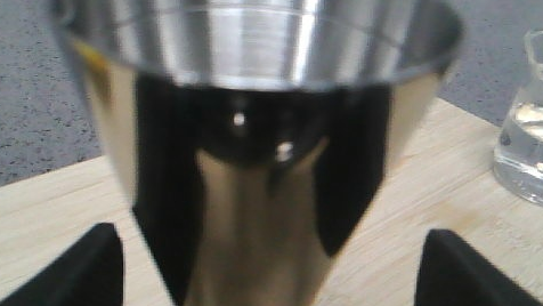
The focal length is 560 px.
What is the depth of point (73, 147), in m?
0.267
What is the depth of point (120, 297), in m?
0.105
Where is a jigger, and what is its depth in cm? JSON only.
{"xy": [252, 151], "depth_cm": 5.0}
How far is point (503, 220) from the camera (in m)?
0.219
